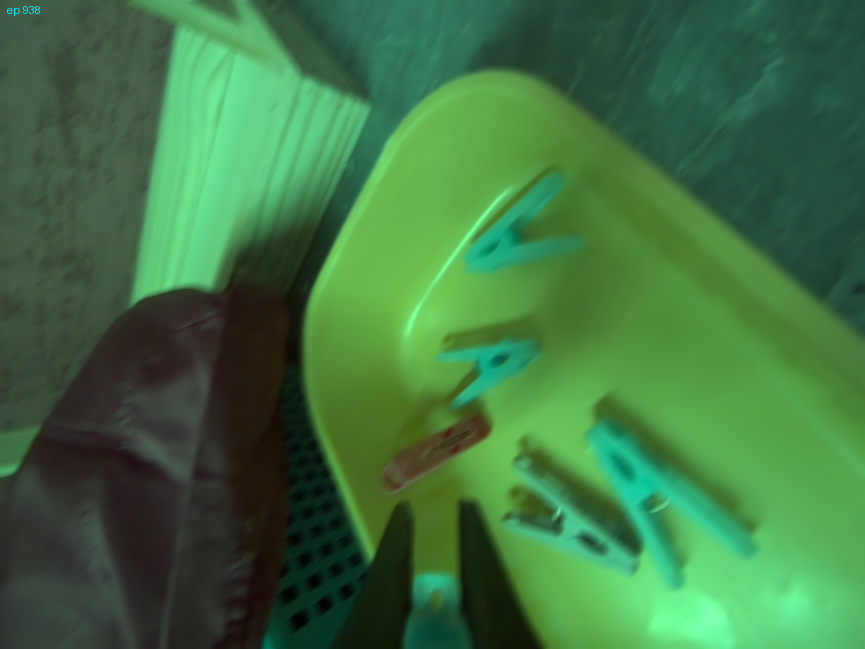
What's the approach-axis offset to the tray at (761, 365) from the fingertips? 36 mm
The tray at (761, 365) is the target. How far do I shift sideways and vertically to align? 105 mm right, 23 mm up
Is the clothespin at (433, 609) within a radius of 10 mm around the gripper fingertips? No
